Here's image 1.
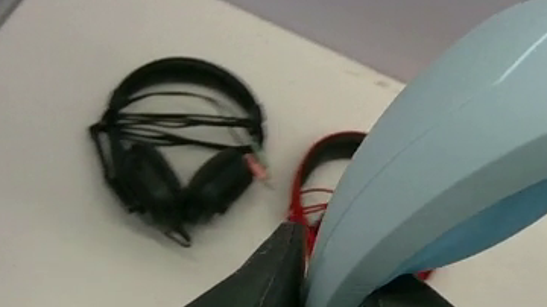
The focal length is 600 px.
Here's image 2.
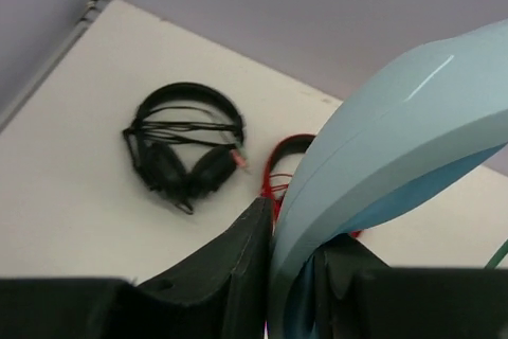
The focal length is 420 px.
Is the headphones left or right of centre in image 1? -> left
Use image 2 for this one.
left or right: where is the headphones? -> left
